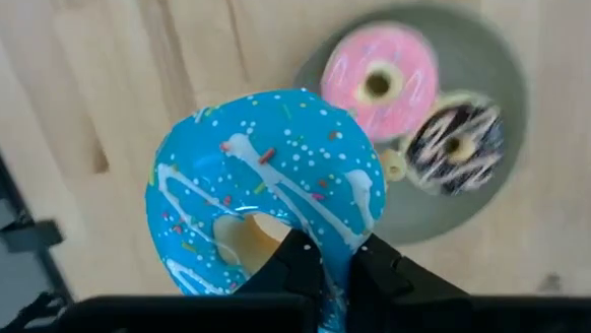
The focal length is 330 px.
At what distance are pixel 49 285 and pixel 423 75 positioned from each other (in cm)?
42.1

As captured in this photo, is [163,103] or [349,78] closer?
[349,78]

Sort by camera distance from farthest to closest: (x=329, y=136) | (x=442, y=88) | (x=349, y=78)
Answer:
(x=442, y=88) → (x=349, y=78) → (x=329, y=136)

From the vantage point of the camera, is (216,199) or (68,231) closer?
(216,199)

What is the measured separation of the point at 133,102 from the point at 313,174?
0.815ft

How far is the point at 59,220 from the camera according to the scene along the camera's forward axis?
1.047ft

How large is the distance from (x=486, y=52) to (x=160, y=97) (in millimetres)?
274

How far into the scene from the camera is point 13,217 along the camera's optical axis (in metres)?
0.318

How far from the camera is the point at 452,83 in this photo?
270mm

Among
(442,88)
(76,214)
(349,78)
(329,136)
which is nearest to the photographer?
(329,136)

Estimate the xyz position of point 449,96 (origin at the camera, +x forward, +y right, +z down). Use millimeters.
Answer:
(258, 121, -55)

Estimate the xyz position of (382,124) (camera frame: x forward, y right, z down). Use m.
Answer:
(0.252, 0.067, -0.032)

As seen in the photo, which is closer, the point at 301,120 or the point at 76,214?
the point at 301,120

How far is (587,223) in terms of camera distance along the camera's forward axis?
0.324 meters

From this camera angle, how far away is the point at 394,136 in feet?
0.839

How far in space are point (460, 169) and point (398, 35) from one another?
4.90 inches

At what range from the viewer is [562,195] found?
31.3cm

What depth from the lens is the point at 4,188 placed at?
0.307 meters

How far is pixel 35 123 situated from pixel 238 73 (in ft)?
0.613

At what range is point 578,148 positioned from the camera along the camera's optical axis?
0.297 m

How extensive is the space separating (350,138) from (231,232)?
0.047 m

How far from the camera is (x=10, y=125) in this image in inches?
11.27

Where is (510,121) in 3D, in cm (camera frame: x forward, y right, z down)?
(28.6, 18.9, -4.0)
